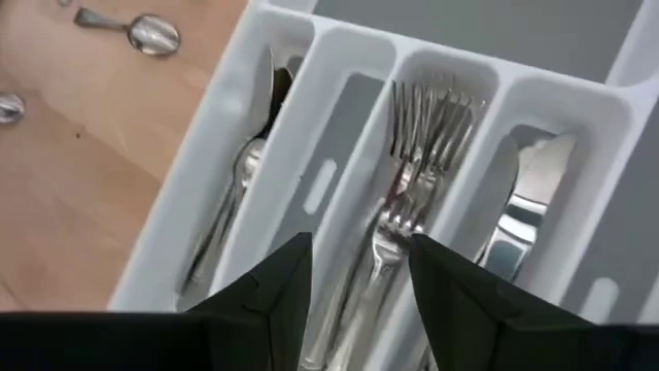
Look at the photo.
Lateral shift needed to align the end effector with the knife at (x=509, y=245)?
My estimate is 3.3 in to the right.
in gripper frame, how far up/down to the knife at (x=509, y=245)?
Move the gripper 1.4 in down.
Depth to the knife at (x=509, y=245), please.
I'd say 6.9 in.
